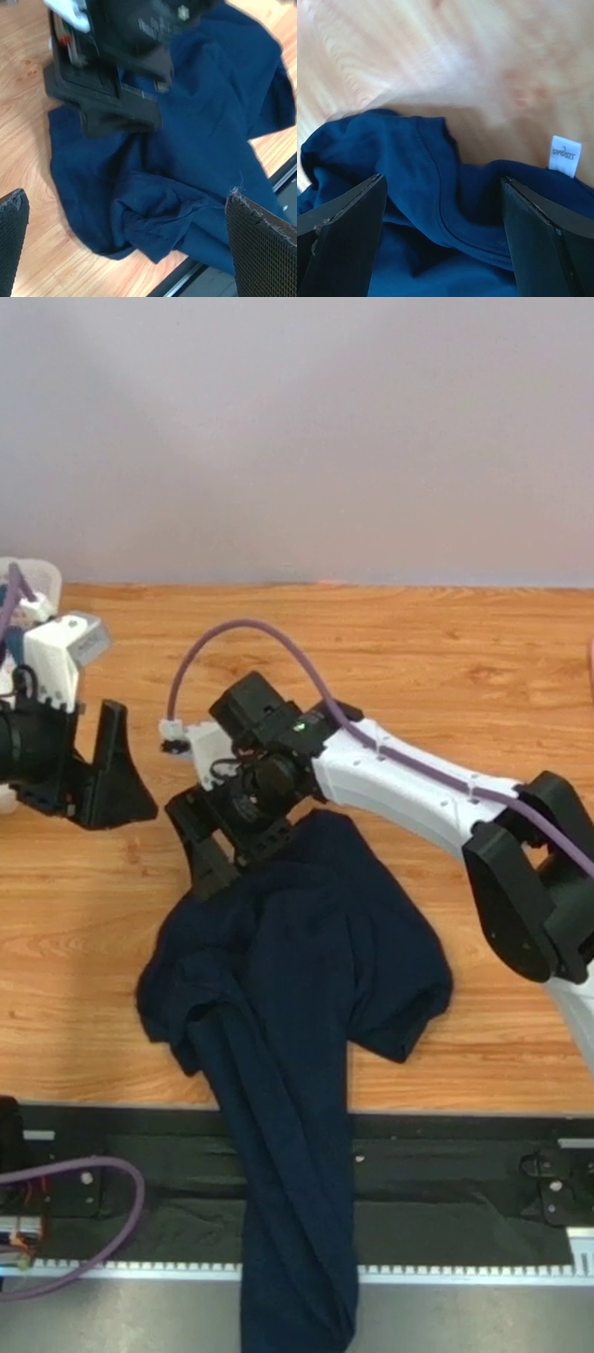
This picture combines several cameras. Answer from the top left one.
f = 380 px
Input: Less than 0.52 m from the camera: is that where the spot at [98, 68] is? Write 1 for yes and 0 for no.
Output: 1
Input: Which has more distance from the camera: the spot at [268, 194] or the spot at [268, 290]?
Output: The spot at [268, 194] is the farther one.
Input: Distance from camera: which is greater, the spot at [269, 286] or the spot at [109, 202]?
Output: The spot at [109, 202].
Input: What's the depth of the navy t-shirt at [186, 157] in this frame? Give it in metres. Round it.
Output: I'd say 0.39 m.
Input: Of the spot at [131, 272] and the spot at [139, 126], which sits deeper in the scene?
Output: The spot at [131, 272] is further.
